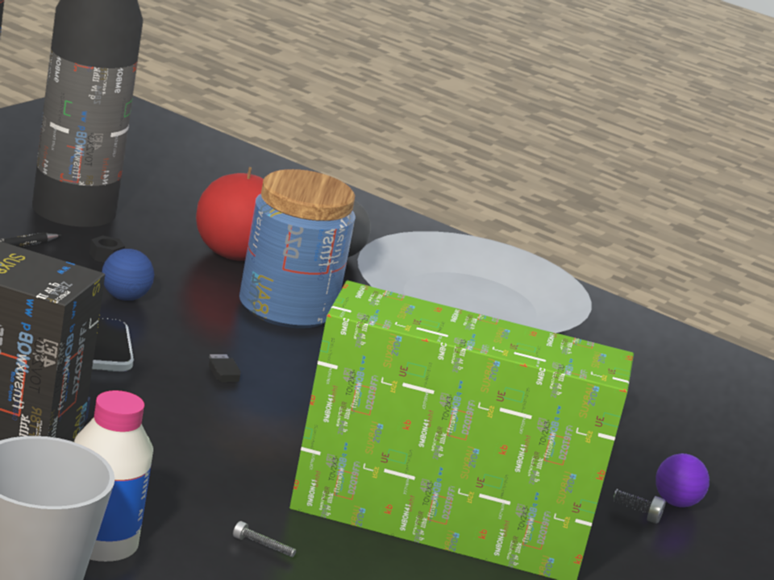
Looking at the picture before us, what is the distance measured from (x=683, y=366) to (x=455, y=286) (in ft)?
0.712

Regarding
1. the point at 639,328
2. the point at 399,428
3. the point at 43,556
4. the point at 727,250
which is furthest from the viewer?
the point at 727,250

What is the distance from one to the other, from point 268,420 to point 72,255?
0.988 feet

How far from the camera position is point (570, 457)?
1262 millimetres

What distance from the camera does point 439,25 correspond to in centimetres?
494.8

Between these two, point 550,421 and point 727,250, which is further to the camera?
point 727,250

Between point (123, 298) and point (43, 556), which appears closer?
point (43, 556)

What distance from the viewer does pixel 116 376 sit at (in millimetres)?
1447

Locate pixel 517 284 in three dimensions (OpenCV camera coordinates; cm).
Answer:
(11.9, -0.5, 173.9)

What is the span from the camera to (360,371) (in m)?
1.267

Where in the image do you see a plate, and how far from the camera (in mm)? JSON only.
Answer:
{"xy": [476, 278], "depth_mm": 1742}

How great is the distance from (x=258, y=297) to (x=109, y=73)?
0.794ft

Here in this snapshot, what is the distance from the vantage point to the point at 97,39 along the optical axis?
1.618 meters

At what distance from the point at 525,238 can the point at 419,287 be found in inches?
78.84

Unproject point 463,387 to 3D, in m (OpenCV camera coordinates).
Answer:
(0.051, 0.064, 1.257)

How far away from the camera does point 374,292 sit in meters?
1.303

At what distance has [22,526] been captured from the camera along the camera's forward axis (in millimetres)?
1102

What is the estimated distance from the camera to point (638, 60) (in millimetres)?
4996

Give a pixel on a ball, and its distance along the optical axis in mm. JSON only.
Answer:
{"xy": [682, 480], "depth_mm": 1403}
